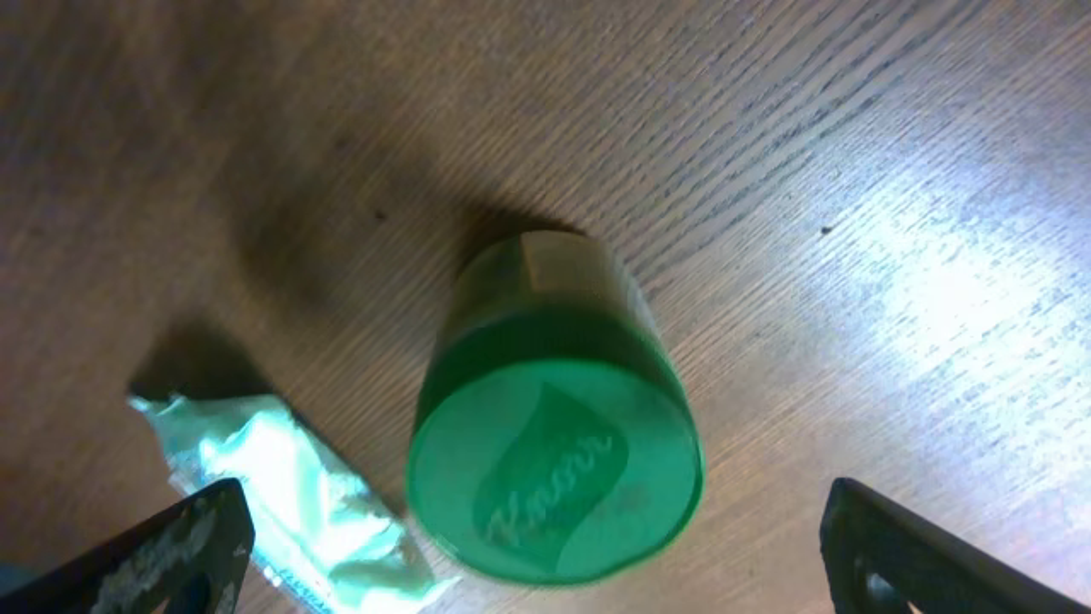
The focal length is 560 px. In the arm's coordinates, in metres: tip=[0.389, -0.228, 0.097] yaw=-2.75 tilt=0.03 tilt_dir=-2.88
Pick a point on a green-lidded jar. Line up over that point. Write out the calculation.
Green-lidded jar: pixel (554, 478)
Where the gripper would land: (537, 427)
Error right in the picture ≈ 0.004 m
Error up in the picture ≈ -0.015 m
Picture right, in the arm's axes = (cos(yaw), sin(yaw)) = (cos(-2.75), sin(-2.75)) = (-0.924, -0.382)
Picture up, in the arm's axes = (-sin(yaw), cos(yaw)) = (0.382, -0.924)
Move = error right × picture right + error up × picture up = 0.004 × (-0.924, -0.382) + (-0.015) × (0.382, -0.924) = (-0.009, 0.012) m
Goal = tip + move = (0.389, -0.228) + (-0.009, 0.012) = (0.380, -0.216) m
Distance to move = √((-0.009)² + 0.012²) = 0.015 m
Lined up to begin with (within 0.02 m)? 0.015 < 0.02, so yes
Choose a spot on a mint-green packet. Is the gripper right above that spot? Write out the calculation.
Mint-green packet: pixel (334, 555)
Where the gripper would land: (537, 427)
Error right in the picture ≈ -0.071 m
Error up in the picture ≈ -0.091 m
Picture right, in the arm's axes = (cos(yaw), sin(yaw)) = (cos(-2.75), sin(-2.75)) = (-0.924, -0.382)
Picture up, in the arm's axes = (-sin(yaw), cos(yaw)) = (0.382, -0.924)
Move = error right × picture right + error up × picture up = -0.071 × (-0.924, -0.382) + (-0.091) × (0.382, -0.924) = (0.031, 0.111) m
Goal = tip + move = (0.389, -0.228) + (0.031, 0.111) = (0.420, -0.117) m
Distance to move = √(0.031² + 0.111²) = 0.115 m
Lined up (within 0.02 m)? 0.115 ≥ 0.02, so no
